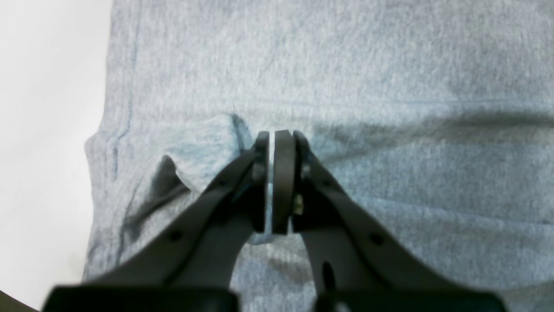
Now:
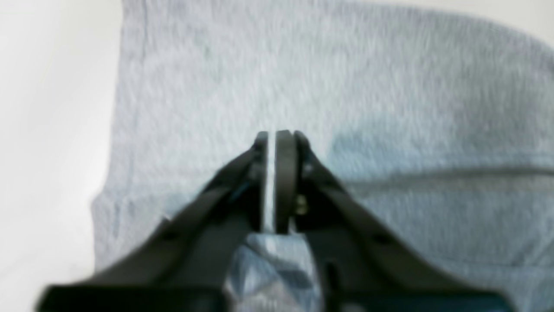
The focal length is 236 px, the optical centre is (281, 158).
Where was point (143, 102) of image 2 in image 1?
[143, 37]
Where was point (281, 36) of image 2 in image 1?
out of view
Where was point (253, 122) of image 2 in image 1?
[268, 61]
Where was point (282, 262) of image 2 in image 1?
hidden
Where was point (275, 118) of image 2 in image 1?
[294, 56]
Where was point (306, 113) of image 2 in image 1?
[328, 53]
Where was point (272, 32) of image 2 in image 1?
out of view
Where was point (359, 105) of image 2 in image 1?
[389, 45]
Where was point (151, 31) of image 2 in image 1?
out of view
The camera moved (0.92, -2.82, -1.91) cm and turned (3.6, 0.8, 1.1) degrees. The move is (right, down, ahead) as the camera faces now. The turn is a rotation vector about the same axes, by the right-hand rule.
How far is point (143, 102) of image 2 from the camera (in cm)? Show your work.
Same point in image 1: (143, 37)
Lens distortion: small
Corrected for the turn = (143, 37) rotated by (-3.6, -0.8, -1.1) degrees = (141, 57)
Parallax in y = 57 − 102 = -45 px
Pixels from centre = 57 − 158 = -101 px
Depth = (focal length × move down − pixels from centre × move ahead) ÷ parallax = (236 × (-2.82) − (-101) × (-1.91)) ÷ (-45) = (-665.52 − 192.91) ÷ (-45) = -858.43 ÷ (-45) = 19.1 cm
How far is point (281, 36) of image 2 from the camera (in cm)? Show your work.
Same point in image 1: out of view, so can't triangulate
Estimated depth ≈ 19.3 cm
